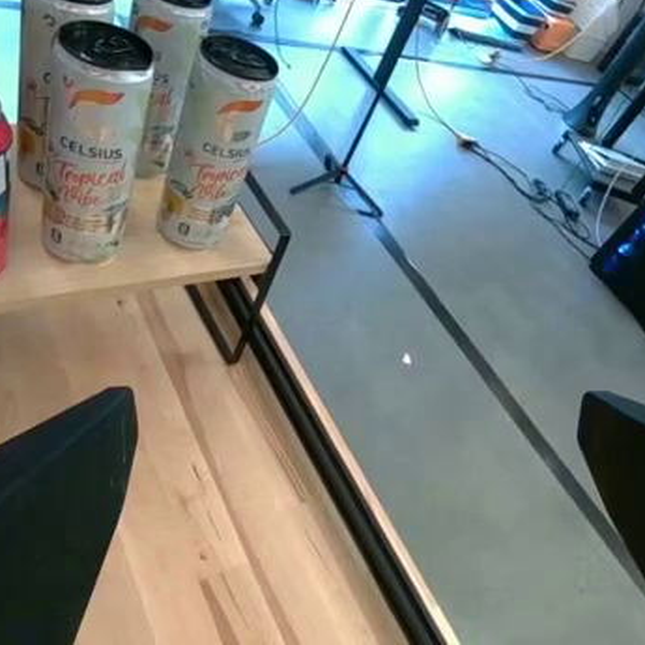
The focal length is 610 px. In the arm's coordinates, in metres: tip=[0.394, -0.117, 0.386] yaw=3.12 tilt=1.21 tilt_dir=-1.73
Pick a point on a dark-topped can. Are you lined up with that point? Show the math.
Dark-topped can: pixel (232, 81)
Where the gripper would land if it went straight down: below the picture
Error right in the picture ≈ -0.038 m
Error up in the picture ≈ 0.317 m
Picture right, in the arm's axes = (cos(yaw), sin(yaw)) = (cos(3.12), sin(3.12)) = (-1.000, 0.022)
Picture up, in the arm's axes = (-sin(yaw), cos(yaw)) = (-0.022, -1.000)
Move = error right × picture right + error up × picture up = -0.038 × (-1.000, 0.022) + 0.317 × (-0.022, -1.000) = (0.031, -0.318) m
Target = tip + move = (0.394, -0.117) + (0.031, -0.318) = (0.425, -0.435) m
Length of the move = √(0.031² + (-0.318)²) = 0.320 m
Lined up (within 0.02 m)? 0.320 ≥ 0.02, so no
